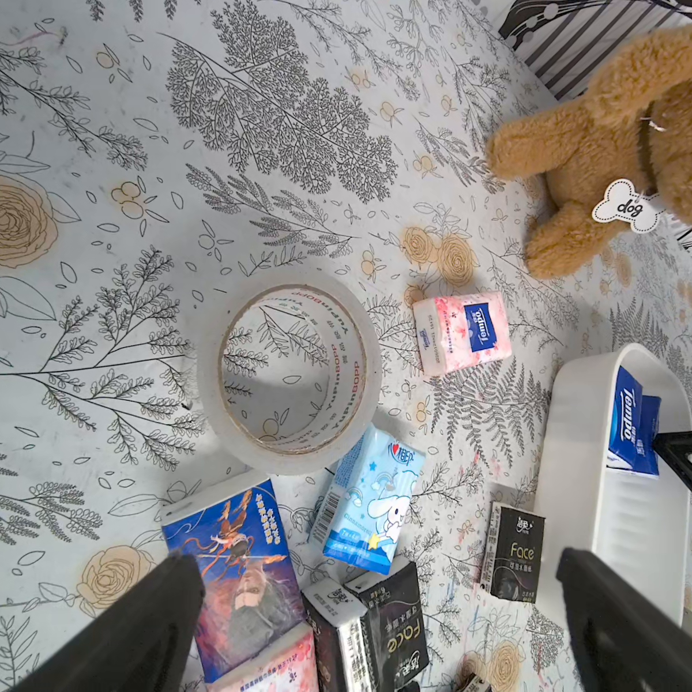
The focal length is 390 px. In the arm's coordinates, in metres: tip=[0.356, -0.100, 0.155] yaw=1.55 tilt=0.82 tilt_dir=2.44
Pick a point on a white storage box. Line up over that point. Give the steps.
White storage box: at (573, 455)
Where the gripper would land: (236, 484)
Offset right in the picture ≈ 0.270 m
Offset up in the picture ≈ -0.002 m
Picture right, in the arm's axes = (cos(yaw), sin(yaw)) = (cos(1.55), sin(1.55)) = (0.021, 1.000)
Picture up, in the arm's axes = (-sin(yaw), cos(yaw)) = (-1.000, 0.021)
Move = offset right × picture right + offset up × picture up = 0.270 × (0.021, 1.000) + (-0.002) × (-1.000, 0.021) = (0.008, 0.270) m
Target = tip + move = (0.356, -0.100) + (0.008, 0.270) = (0.364, 0.170) m
Distance to move = √(0.008² + 0.270²) = 0.270 m
Lined up before moving (within 0.02 m)? 0.270 ≥ 0.02, so no
